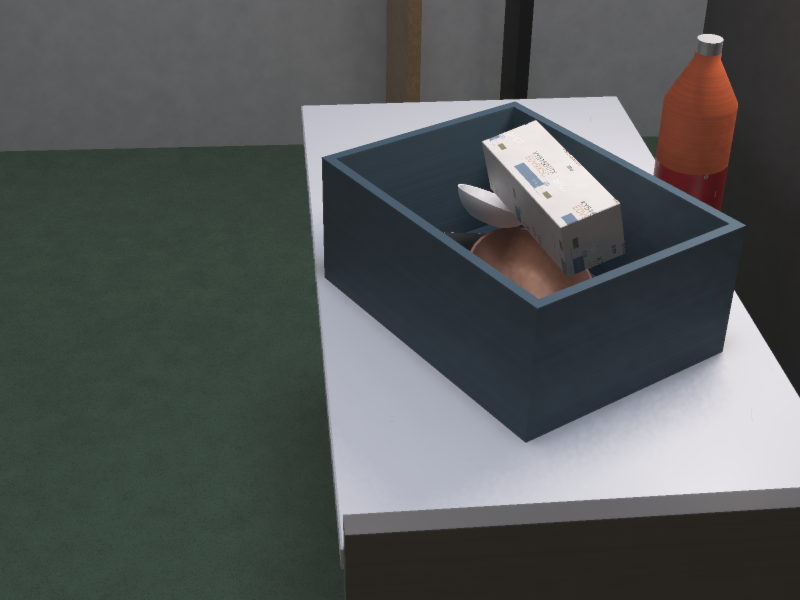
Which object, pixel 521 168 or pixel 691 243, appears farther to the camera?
pixel 521 168

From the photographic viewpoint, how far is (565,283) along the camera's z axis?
5.097 ft

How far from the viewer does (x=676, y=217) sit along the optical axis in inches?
57.31

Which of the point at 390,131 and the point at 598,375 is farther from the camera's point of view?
the point at 390,131

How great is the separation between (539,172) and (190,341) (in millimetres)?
1658

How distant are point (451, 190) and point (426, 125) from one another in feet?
1.214

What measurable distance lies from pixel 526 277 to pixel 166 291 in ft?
5.699

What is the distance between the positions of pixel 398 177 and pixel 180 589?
1.052m

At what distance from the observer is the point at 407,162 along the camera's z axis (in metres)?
1.582

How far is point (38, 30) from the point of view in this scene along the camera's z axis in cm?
358.1

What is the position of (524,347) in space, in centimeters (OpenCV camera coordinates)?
(12.6, 4.8, 127.9)

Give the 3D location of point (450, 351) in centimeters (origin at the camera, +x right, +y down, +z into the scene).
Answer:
(5.6, 5.7, 140.3)

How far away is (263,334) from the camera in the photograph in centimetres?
297.5

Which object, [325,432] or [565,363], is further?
[325,432]

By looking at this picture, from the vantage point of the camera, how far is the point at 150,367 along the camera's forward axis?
2857 mm

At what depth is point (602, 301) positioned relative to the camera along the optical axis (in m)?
1.297

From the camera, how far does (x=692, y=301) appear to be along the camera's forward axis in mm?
1393
